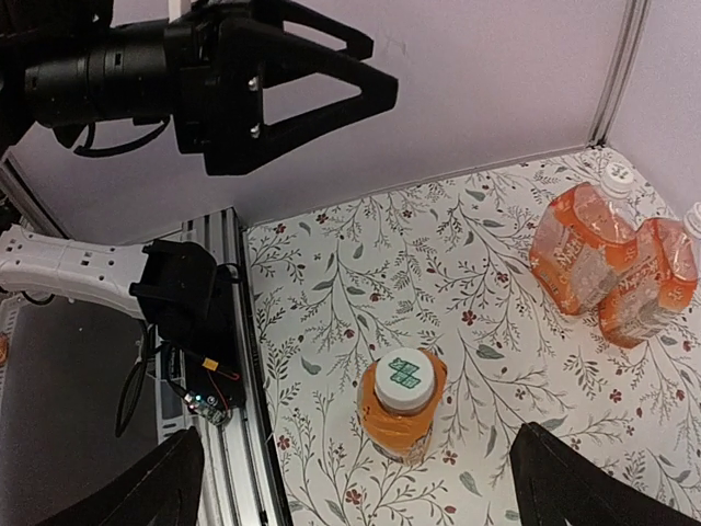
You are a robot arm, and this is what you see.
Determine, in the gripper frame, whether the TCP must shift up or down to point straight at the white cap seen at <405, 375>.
Move the gripper down.
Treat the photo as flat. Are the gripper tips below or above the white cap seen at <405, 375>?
The gripper tips appear below the white cap seen at <405, 375> in the photo.
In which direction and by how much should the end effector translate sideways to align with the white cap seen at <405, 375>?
It comes to 2.5 centimeters right.
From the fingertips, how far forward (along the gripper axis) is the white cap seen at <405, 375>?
Roughly 7.3 centimeters.
